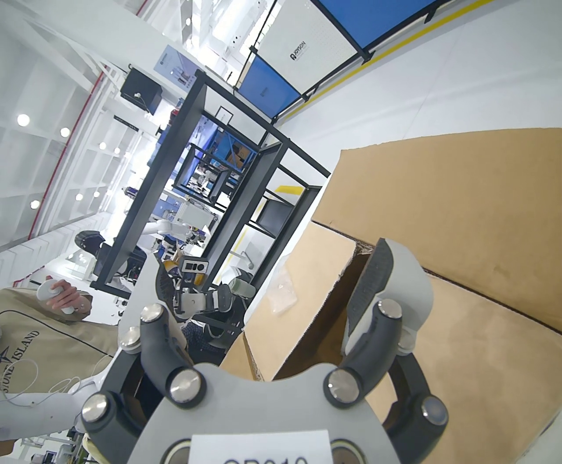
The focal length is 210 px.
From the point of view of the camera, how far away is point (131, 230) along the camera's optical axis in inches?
28.84

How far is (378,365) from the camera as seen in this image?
0.061 m

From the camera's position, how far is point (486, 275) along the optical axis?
0.134 metres

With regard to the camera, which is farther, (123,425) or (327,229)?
(327,229)

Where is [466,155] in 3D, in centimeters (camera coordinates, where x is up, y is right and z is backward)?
(6.2, 15.6, -16.8)

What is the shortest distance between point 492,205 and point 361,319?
147 millimetres

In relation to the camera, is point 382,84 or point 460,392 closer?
point 460,392

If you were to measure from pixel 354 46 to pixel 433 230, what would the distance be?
2957 millimetres

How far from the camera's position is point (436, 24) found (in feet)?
5.104

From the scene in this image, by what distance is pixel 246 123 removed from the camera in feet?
10.406

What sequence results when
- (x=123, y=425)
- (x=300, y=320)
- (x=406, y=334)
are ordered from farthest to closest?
(x=300, y=320) → (x=406, y=334) → (x=123, y=425)

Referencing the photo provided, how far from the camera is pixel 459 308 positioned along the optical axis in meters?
0.143

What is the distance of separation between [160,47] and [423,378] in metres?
4.227

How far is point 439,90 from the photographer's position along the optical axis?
127.2 centimetres

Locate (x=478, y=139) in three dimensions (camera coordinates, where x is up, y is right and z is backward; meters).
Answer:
(0.074, 0.162, -0.163)

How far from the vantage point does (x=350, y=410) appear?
0.053m

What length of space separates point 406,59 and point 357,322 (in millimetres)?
2451

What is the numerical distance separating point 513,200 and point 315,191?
1.047 m

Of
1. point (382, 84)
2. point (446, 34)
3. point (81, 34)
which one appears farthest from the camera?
point (81, 34)

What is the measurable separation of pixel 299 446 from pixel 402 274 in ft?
0.205

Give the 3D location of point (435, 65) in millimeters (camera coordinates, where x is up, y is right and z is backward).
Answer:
(1174, 1109, -1403)

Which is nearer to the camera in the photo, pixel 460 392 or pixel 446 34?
pixel 460 392

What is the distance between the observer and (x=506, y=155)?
0.143 m
